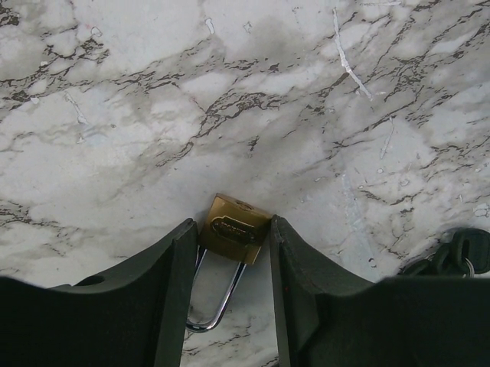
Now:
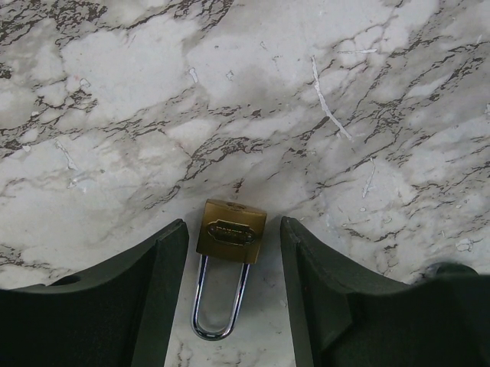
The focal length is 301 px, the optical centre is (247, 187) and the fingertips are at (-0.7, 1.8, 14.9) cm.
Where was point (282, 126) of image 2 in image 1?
[300, 82]
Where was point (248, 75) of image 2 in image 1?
[266, 27]
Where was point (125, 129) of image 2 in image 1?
[138, 82]
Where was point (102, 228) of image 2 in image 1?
[112, 185]
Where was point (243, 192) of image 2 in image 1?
[258, 150]
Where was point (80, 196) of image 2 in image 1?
[90, 151]
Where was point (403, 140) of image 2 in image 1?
[424, 99]
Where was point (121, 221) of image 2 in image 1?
[132, 178]
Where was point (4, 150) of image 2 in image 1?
[12, 102]
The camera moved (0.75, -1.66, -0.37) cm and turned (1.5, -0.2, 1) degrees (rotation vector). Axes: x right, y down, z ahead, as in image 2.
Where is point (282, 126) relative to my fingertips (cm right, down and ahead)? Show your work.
In image 1: (300, 82)
Lens distortion: small
Corrected for the turn = (300, 82) rotated by (-1.5, 0.2, -1) degrees = (299, 90)
Shift in y = 90 - 126 = -36 px
Pixels from centre = 90 - 187 = -97 px
Depth = (focal length * move down - pixels from centre * move ahead) / shift = (301 * (-1.66) - (-97) * (-0.37)) / (-36) = (-499.66 - 35.89) / (-36) = -535.55 / (-36) = 14.9 cm
Right of the camera = (x - centre x) * depth / focal length = (282 - 247) * 14.9 / 301 = 1.7 cm
Down from the camera = (y - centre y) * depth / focal length = (126 - 187) * 14.9 / 301 = -3.0 cm
Offset = (right, down, depth) - fingertips = (1.7, -3.0, 14.9) - (-0.7, 1.8, 14.9) = (2.4, -4.8, 0.0) cm
Between the fingers? no
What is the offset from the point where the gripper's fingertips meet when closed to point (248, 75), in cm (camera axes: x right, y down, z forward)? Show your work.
In image 1: (266, 27)
Lens distortion: small
Corrected for the turn = (266, 27) rotated by (-1.5, 0.2, -1) degrees = (264, 37)
Shift in y = 37 - 75 = -38 px
Pixels from centre = 37 - 187 = -150 px
Depth = (focal length * move down - pixels from centre * move ahead) / shift = (301 * (-1.66) - (-150) * (-0.37)) / (-38) = (-499.66 - 55.5) / (-38) = -555.16 / (-38) = 14.6 cm
Right of the camera = (x - centre x) * depth / focal length = (248 - 247) * 14.6 / 301 = 0.0 cm
Down from the camera = (y - centre y) * depth / focal length = (75 - 187) * 14.6 / 301 = -5.4 cm
Offset = (right, down, depth) - fingertips = (0.0, -5.4, 14.6) - (-0.7, 1.8, 14.9) = (0.7, -7.2, -0.3) cm
Between the fingers? no
